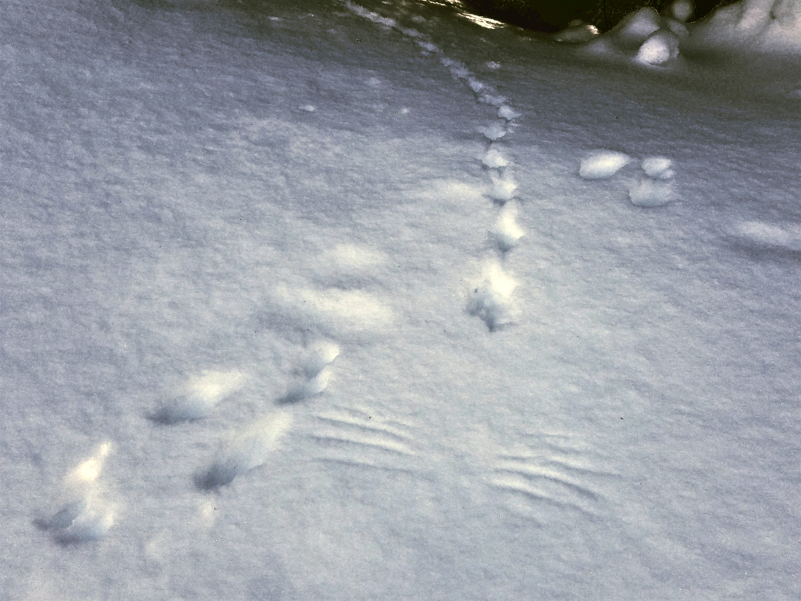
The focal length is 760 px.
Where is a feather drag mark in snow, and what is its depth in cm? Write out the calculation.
Location: (363, 440)
Opposite edges: (315, 428), (415, 454)
Size in pixels = √((415 - 315)² + (454 - 428)²) = 103 px
Physical size ≈ 12.0 cm
Distance from the camera = focal length × physical size / size in pixels = 760 × 12.0 / 103 = 88.5 cm
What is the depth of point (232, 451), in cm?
86.5
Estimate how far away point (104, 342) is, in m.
0.938
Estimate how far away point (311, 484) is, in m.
0.843
